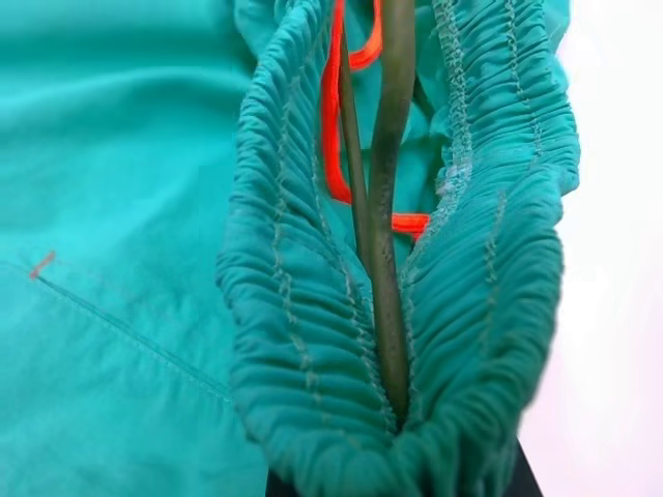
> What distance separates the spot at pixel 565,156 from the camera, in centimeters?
9.5 centimeters
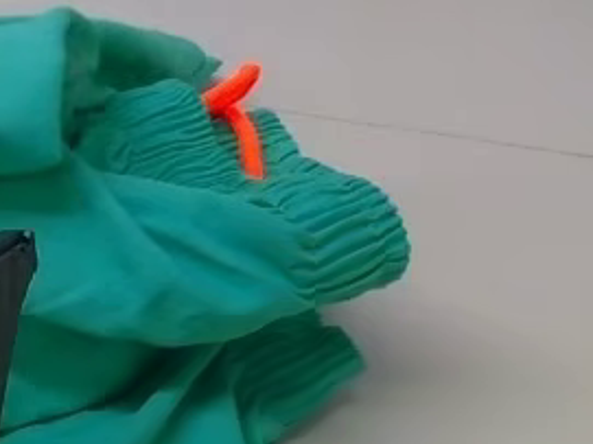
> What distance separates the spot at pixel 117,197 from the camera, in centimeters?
19.7 centimeters
